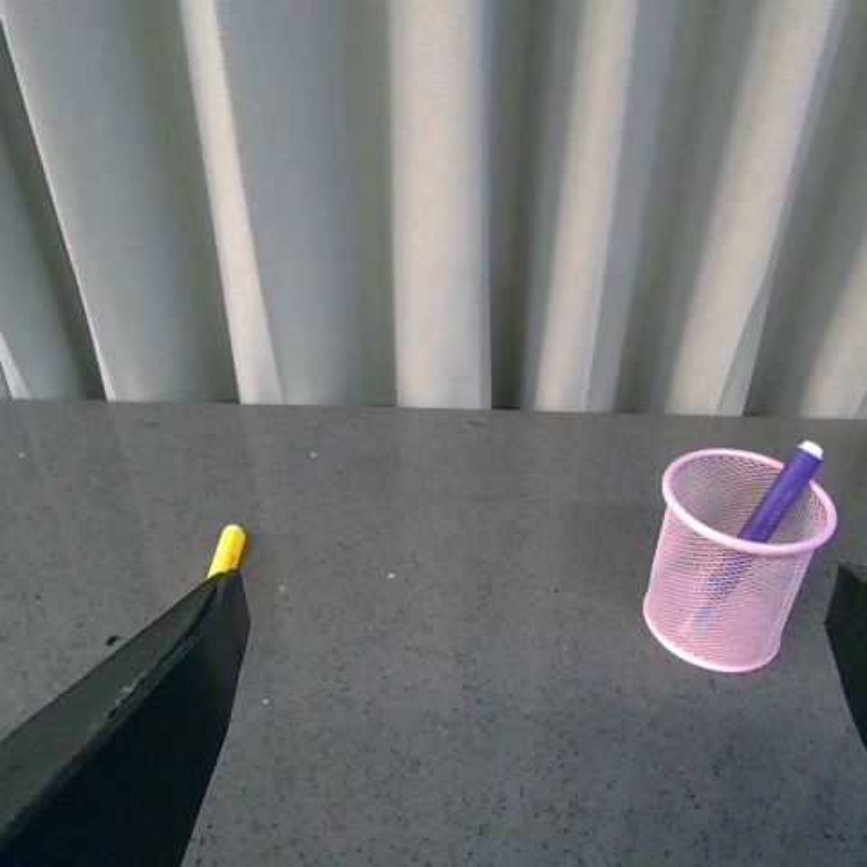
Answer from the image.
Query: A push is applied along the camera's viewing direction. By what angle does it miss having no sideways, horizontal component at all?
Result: Approx. 60°.
